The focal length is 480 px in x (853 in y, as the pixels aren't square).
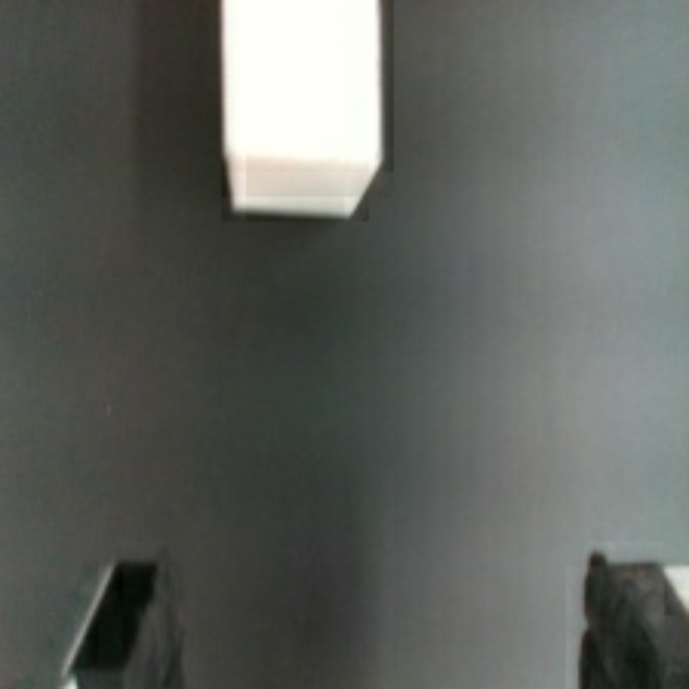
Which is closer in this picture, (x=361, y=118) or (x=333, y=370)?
(x=361, y=118)

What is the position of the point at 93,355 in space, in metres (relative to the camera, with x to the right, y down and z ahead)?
(-0.063, 0.002, 0.120)

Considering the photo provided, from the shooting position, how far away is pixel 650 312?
14.7 centimetres

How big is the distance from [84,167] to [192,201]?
0.084 feet

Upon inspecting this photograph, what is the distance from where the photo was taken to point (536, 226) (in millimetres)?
141

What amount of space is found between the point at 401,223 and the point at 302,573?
0.06 m

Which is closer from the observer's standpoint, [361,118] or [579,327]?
[361,118]

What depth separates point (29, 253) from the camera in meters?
0.12

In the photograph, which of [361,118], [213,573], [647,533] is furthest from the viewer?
[647,533]

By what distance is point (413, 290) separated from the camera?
13.4cm

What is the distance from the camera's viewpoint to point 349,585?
0.424 ft

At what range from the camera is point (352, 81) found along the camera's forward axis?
0.331ft

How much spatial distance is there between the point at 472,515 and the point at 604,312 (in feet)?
0.17

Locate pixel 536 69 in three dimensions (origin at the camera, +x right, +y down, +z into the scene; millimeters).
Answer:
(54, -44, 142)

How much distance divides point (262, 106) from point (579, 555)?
0.11 m

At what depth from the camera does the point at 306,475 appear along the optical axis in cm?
12.9

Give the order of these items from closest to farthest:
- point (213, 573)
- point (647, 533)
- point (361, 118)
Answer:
point (361, 118), point (213, 573), point (647, 533)

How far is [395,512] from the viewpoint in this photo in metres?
0.13

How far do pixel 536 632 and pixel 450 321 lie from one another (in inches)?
2.18

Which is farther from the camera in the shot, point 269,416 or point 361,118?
point 269,416

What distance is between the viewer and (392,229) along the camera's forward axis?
133 mm

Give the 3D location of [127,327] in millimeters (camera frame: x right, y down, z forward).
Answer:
(-55, -2, 121)

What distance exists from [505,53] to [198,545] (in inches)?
4.48
